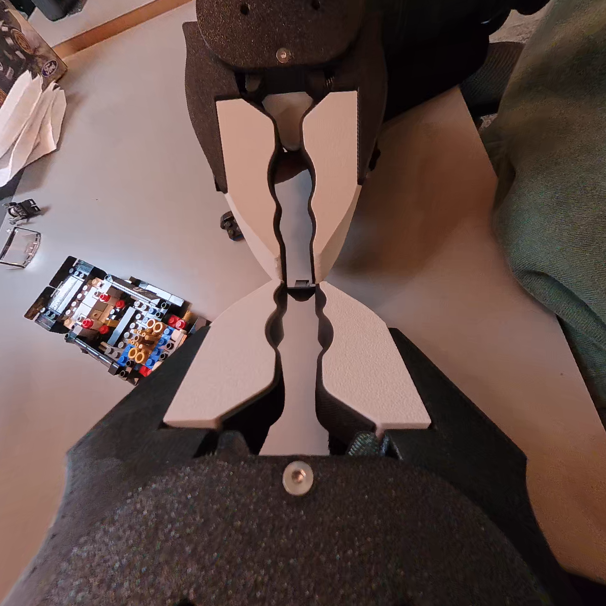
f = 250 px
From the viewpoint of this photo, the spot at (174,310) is 21 cm away.
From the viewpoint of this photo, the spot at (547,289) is 14 cm away.
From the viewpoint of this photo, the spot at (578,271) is 12 cm away.
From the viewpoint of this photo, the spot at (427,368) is 8 cm away.
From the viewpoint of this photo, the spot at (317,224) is 13 cm away.
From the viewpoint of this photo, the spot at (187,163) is 29 cm away.
